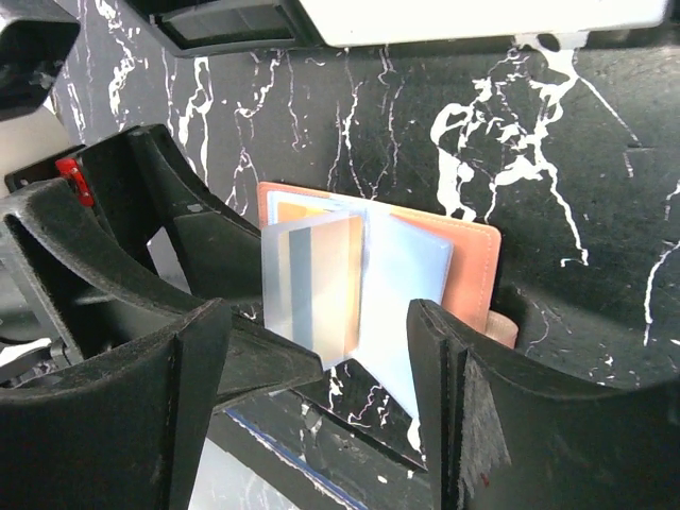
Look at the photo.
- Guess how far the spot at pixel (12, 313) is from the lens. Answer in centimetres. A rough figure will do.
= 16
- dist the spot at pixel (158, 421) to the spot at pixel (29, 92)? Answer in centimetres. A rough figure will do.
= 14
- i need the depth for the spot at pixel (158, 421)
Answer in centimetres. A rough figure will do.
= 9
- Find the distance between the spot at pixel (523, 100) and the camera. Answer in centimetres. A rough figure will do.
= 17
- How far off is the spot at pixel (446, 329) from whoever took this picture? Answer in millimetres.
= 107
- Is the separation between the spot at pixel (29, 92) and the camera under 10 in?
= yes
